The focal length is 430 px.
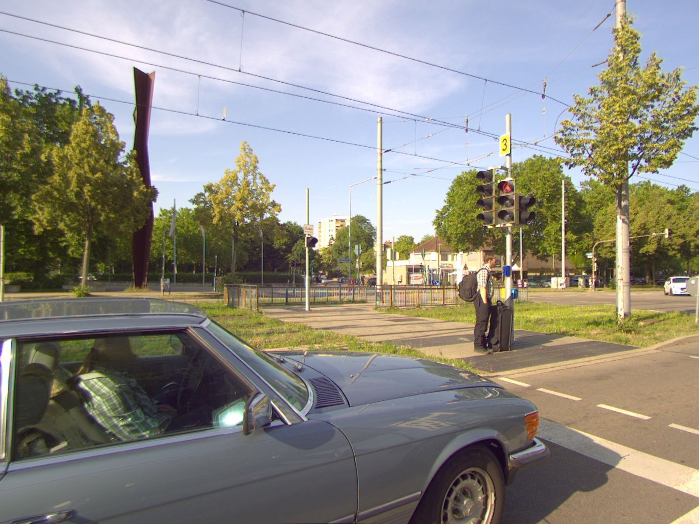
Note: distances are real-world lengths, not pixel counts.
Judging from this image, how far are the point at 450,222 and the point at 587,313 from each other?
4193 centimetres

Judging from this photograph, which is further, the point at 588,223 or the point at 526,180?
the point at 588,223

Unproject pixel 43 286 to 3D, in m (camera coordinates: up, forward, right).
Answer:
(-1.79, 31.49, -23.18)

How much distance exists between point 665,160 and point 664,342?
3.75 metres

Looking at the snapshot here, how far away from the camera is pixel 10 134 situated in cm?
1229

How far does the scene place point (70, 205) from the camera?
963 inches

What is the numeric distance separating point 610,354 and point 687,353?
153cm

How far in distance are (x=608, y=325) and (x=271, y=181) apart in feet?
82.9

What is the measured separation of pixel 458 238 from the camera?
58.1 meters

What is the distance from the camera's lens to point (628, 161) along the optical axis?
1076cm

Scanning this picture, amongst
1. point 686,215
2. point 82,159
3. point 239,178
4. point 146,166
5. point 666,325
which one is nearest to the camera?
point 666,325

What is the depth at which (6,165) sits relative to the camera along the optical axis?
12.4 m

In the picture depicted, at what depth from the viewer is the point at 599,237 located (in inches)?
2171

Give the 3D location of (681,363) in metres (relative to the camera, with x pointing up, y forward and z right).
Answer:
(-1.53, 6.99, 5.20)

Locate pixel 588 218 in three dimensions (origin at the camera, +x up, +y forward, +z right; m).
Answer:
(6.11, 65.71, 35.43)

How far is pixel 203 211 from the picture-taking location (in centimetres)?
2950

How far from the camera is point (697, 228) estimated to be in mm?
64799

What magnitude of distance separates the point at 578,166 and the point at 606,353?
16.6 ft

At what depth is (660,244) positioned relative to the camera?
6015cm

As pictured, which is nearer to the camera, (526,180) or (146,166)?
(146,166)

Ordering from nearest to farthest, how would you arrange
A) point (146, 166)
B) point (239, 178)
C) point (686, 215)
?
point (239, 178), point (146, 166), point (686, 215)

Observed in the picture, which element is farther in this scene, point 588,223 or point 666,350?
point 588,223

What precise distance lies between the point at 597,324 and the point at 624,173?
3.53 metres
